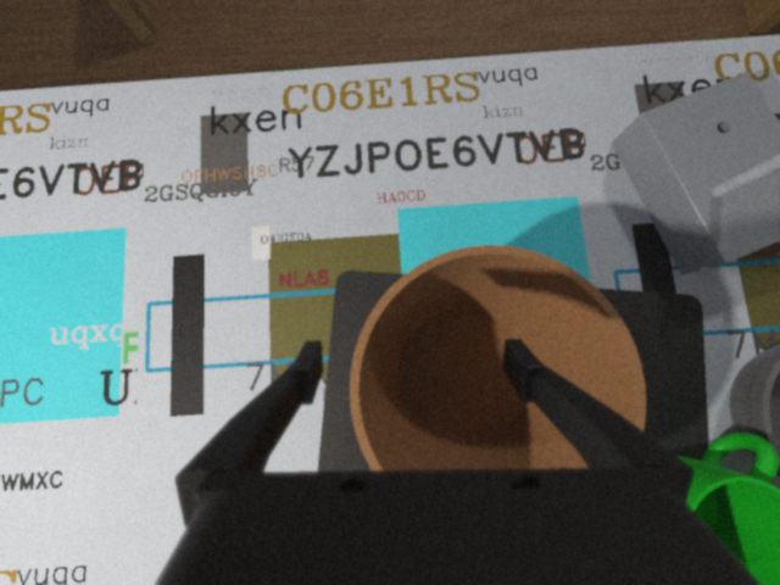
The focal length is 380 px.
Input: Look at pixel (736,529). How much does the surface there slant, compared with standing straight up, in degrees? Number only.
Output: 5
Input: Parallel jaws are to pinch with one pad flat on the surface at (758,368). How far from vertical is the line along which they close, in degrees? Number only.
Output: 77
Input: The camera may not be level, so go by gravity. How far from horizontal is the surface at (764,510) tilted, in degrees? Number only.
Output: 88
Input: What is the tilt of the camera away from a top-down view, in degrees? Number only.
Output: 9
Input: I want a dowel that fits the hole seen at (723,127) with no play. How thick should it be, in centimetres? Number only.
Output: 1.0
